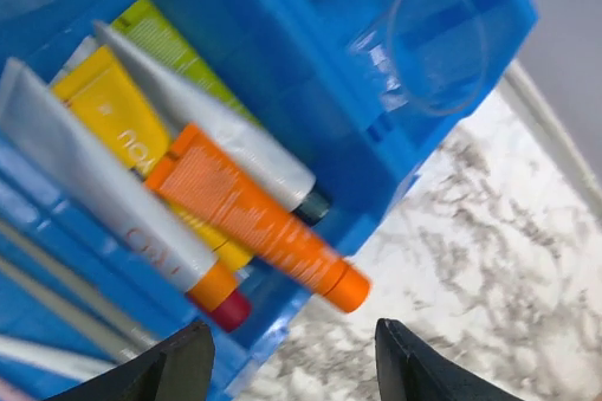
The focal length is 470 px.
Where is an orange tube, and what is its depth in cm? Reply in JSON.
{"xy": [196, 176], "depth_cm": 27.3}
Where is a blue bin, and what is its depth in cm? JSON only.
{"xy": [299, 51], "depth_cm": 23.9}
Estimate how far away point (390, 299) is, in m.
0.413
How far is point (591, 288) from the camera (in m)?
0.546
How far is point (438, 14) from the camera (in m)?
0.337
